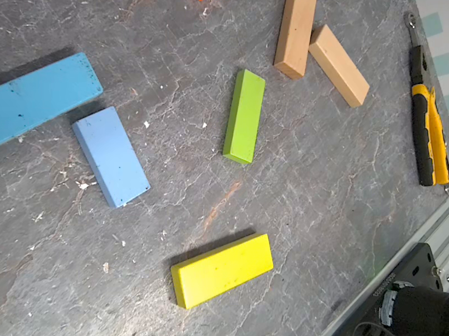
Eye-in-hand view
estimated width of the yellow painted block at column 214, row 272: 3.2 centimetres
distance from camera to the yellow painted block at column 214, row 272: 28.3 centimetres
